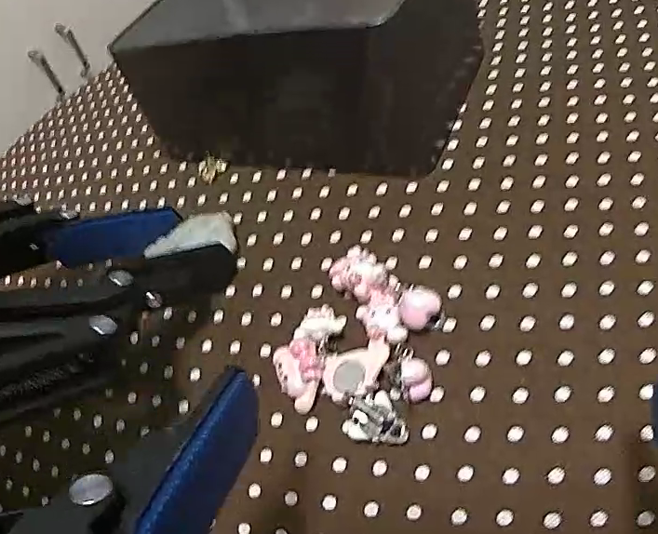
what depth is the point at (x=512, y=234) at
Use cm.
Somewhere near 18.5 cm.
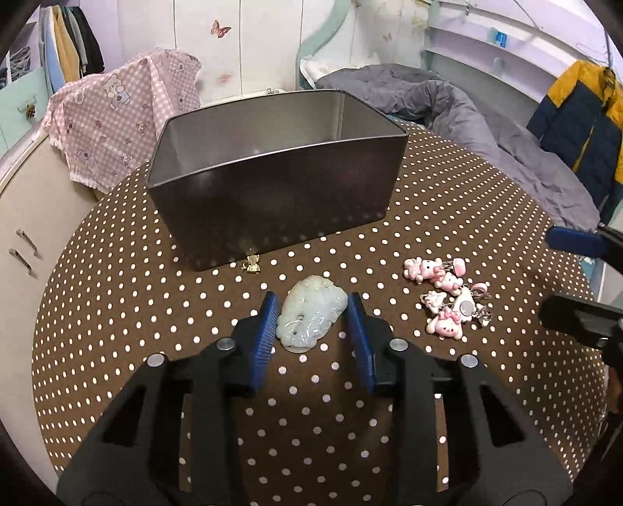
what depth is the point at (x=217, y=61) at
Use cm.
Somewhere near 108.2 cm.
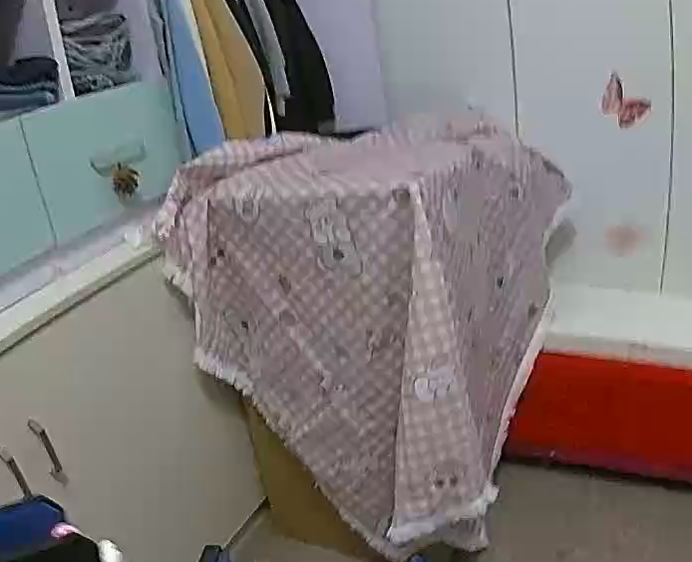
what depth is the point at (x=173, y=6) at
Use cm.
Somewhere near 113.9 cm.
